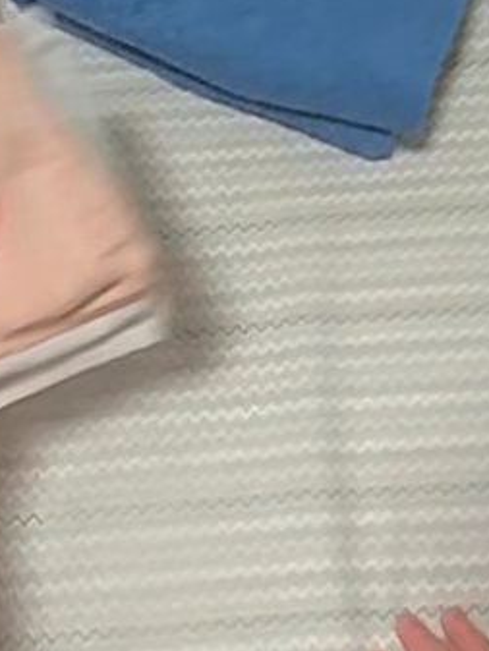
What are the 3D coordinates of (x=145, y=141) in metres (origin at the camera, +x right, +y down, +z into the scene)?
(-0.054, -0.100, 0.603)

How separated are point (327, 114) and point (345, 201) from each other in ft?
0.156

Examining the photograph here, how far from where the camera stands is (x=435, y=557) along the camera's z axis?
1.774ft

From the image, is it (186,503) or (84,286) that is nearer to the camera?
(84,286)

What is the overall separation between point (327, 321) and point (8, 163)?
20.6cm

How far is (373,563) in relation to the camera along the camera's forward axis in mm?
539

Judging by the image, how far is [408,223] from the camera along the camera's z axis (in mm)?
584

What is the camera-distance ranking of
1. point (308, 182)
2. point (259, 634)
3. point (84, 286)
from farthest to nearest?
1. point (308, 182)
2. point (259, 634)
3. point (84, 286)

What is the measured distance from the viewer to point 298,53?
565mm

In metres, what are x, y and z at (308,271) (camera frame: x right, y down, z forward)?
(0.033, -0.028, 0.576)

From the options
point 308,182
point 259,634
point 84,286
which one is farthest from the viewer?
point 308,182

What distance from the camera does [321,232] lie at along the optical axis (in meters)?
0.583

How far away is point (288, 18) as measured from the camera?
1.847 ft

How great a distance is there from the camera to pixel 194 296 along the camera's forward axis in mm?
573

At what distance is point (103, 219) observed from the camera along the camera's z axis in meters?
0.414

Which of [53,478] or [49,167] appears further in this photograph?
[53,478]

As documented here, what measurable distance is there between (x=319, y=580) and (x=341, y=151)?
22.5cm

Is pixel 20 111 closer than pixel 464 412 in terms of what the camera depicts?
Yes

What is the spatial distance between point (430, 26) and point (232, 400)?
21.0 cm

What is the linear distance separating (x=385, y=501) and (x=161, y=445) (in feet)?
0.367

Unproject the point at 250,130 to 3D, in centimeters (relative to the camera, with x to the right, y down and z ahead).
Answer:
(0.3, -10.7, 60.7)

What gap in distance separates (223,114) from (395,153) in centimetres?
9.7

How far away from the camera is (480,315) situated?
22.24 inches
